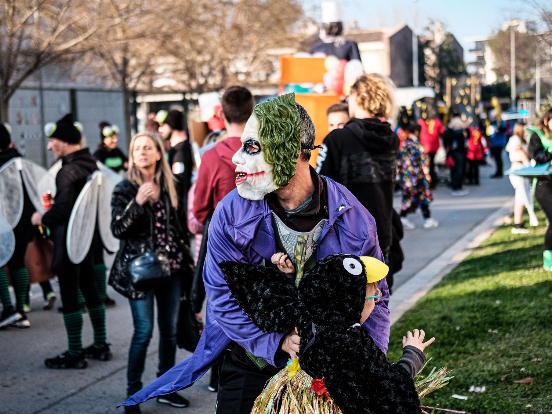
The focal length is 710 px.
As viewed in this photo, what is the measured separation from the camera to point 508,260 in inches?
355

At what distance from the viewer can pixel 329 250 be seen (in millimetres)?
2642

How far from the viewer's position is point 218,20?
22.5m

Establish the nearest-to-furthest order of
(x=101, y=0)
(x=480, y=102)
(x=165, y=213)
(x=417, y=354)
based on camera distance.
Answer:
(x=417, y=354), (x=165, y=213), (x=101, y=0), (x=480, y=102)

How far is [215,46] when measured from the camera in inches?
904

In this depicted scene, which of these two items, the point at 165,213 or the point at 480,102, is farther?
the point at 480,102

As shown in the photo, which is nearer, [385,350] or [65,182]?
[385,350]

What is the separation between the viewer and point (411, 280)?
28.0ft

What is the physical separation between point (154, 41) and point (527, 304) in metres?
16.1

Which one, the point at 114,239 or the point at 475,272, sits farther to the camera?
the point at 475,272

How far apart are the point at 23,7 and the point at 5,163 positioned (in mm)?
7830

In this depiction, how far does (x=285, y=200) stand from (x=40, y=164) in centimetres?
1830

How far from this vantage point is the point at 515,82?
252 ft

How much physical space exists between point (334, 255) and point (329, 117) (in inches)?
152

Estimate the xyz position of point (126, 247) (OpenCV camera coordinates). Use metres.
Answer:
(-1.03, 0.28, 4.85)

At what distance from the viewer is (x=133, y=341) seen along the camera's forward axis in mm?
4822

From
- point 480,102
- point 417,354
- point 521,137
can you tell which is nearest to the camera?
point 417,354

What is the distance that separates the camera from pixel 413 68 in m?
44.8

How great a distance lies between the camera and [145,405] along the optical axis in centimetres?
505

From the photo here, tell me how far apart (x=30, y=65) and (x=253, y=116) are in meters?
14.2

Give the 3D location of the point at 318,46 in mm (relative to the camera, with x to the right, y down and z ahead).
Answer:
(571, -2165, 9689)

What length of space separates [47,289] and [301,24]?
733 inches

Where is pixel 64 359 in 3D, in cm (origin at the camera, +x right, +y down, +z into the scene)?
(-174, 125, 578)
